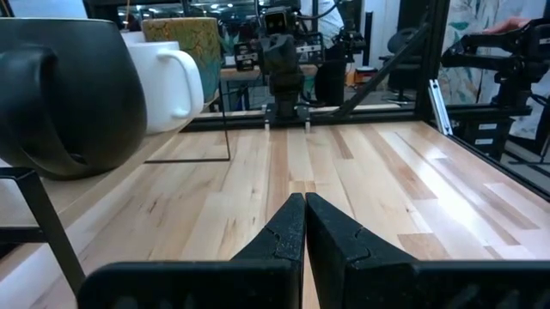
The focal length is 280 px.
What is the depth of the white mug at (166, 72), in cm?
28.3
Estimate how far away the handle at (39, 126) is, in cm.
16.5
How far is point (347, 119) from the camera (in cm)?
74.8
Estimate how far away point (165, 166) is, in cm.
56.7
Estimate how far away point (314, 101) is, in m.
0.776
